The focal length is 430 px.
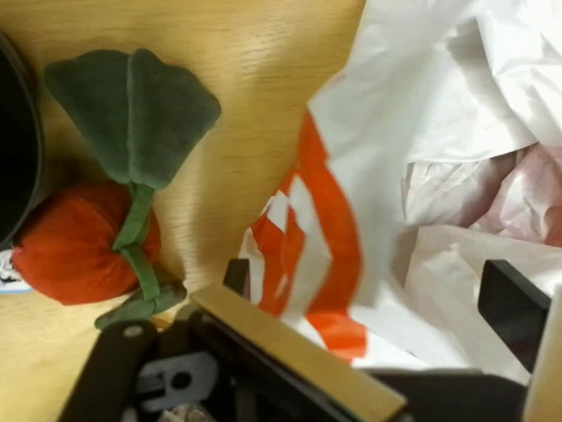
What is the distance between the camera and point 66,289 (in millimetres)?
247

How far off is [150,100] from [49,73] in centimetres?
6.1

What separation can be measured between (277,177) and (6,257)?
0.185m

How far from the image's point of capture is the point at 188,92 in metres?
0.262

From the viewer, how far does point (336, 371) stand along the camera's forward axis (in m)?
0.083

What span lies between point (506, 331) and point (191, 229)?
235mm

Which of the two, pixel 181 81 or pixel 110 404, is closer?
pixel 110 404

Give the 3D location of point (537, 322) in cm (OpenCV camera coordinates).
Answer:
(7.7, 3.3, 12.8)

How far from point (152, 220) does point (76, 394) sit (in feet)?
0.709

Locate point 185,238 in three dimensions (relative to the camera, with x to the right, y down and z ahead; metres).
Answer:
(-0.073, 0.021, 0.330)

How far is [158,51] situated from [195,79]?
0.099ft

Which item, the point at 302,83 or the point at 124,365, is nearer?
the point at 124,365

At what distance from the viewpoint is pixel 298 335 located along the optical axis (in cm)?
9.5

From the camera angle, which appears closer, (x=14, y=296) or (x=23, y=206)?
(x=23, y=206)

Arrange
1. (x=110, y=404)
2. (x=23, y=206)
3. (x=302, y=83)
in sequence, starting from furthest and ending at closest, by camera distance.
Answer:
(x=302, y=83)
(x=23, y=206)
(x=110, y=404)

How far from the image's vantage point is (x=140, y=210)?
0.249 meters

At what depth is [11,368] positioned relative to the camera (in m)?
0.344

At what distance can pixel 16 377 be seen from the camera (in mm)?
348

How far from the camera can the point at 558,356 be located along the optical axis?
9.1 centimetres

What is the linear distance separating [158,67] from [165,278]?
15.9 cm

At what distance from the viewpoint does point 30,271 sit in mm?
237

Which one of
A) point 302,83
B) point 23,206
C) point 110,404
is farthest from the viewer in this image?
point 302,83

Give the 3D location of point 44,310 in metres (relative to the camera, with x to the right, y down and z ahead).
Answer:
(-0.178, 0.075, 0.327)
